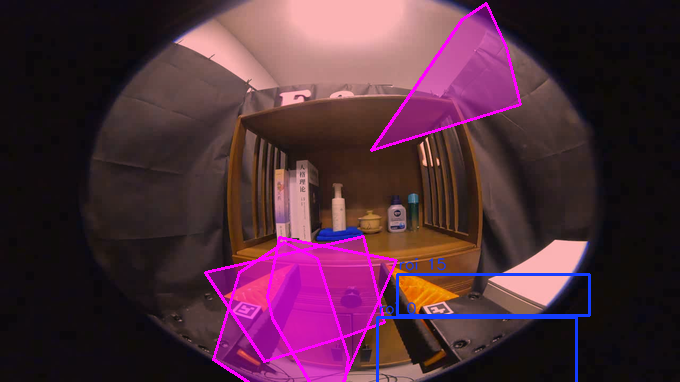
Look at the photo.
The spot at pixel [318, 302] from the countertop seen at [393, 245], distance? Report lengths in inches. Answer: roughly 8.8 inches
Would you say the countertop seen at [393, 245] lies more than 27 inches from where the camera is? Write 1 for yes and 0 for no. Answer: 0
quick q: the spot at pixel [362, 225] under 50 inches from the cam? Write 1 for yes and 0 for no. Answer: 1
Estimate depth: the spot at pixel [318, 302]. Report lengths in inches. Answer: Close to 10.9 inches.
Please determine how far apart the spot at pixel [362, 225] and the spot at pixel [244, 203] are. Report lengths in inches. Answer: Estimated: 27.7 inches.
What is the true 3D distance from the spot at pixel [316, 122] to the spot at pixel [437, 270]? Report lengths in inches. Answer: I get 19.3 inches.
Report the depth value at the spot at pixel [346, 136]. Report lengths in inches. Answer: The camera is 21.5 inches from the spot at pixel [346, 136].
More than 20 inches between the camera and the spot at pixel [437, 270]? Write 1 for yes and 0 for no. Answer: 0
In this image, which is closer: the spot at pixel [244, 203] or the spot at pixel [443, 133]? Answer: Pretty sure it's the spot at pixel [443, 133].
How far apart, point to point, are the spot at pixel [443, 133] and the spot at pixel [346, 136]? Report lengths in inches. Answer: Estimated: 12.2 inches.
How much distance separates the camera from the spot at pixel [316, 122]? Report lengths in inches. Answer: Looks like 16.8 inches.
